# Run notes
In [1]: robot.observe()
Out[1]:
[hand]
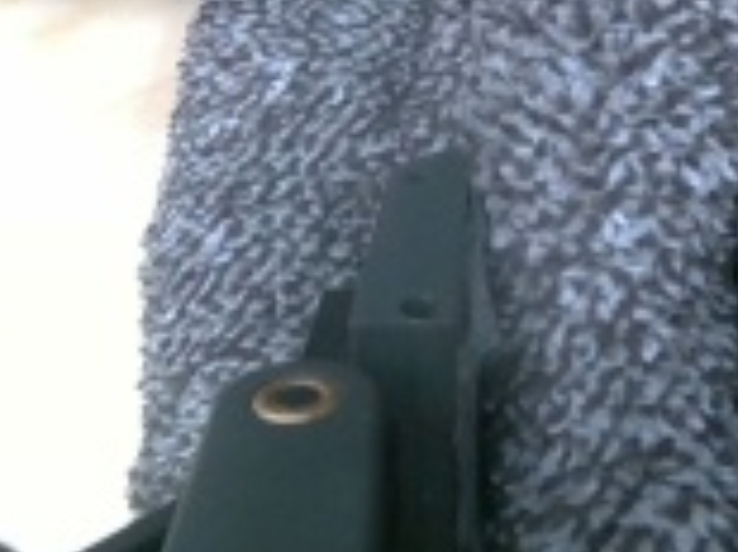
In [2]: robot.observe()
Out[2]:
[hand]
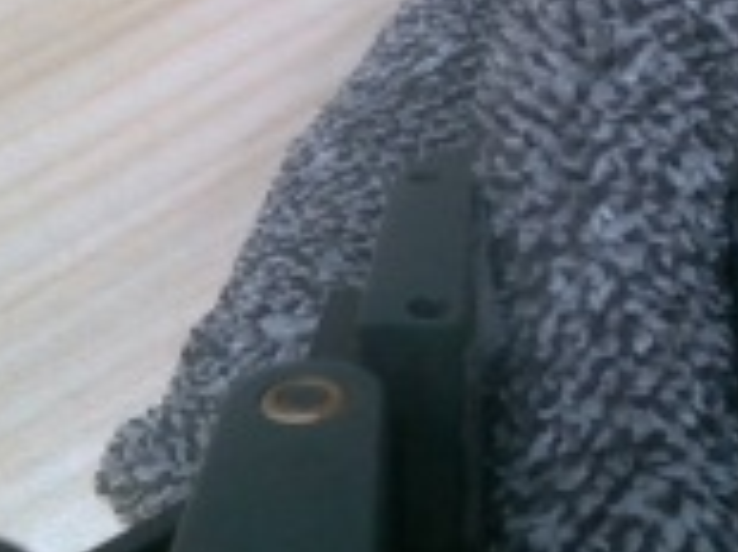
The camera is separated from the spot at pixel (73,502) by 5.3 inches.
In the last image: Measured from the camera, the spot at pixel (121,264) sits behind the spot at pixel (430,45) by 1.9 inches.
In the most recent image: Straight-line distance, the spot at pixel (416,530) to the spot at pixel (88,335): 3.1 inches.
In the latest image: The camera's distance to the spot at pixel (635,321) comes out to 2.8 inches.
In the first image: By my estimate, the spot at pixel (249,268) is 3.7 inches from the camera.
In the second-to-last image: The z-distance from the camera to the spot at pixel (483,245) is 3.3 inches.
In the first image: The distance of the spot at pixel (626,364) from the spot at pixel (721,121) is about 0.9 inches.
